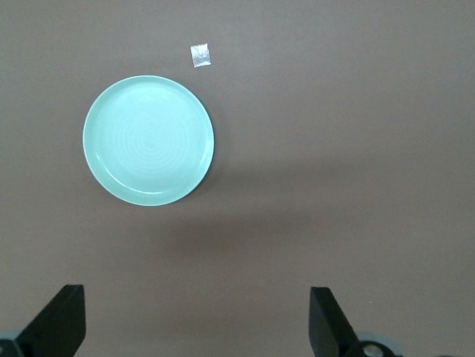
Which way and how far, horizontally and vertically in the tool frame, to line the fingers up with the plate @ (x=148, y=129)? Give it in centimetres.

left by 9.6 centimetres, then up by 5.9 centimetres

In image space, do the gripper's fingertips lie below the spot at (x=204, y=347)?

no

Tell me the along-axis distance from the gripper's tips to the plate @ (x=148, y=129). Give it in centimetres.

roughly 38.6 centimetres

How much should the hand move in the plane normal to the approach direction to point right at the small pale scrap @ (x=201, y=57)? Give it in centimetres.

left by 2.0 centimetres, then up by 15.9 centimetres

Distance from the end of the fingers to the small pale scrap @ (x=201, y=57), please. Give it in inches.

roughly 16.4 inches

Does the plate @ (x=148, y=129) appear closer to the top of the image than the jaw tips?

yes

